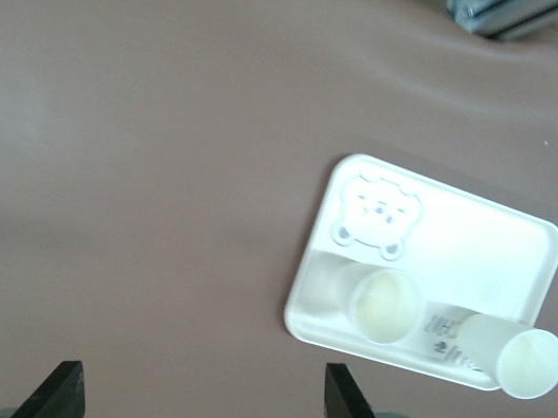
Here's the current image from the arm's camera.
In the left-right direction, the tray seen at (477, 254) is displaced from the claw by 30.5 centimeters to the right.
Looking through the wrist camera, the vertical separation between the gripper's forward line and the tray seen at (477, 254) is 0.4 centimeters up.
The arm's lateral step to align the jaws with the cup seen at (521, 357) is 31.6 centimeters to the right.
Along the tool axis, the cup seen at (521, 357) sits beyond the tool tip by 25.6 centimeters.
